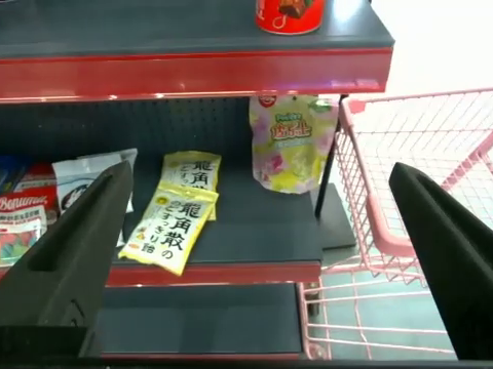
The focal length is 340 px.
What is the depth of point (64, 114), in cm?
72.8
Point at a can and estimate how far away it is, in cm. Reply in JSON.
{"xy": [287, 16], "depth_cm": 30.8}
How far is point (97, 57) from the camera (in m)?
0.31
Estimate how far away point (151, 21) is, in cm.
34.7
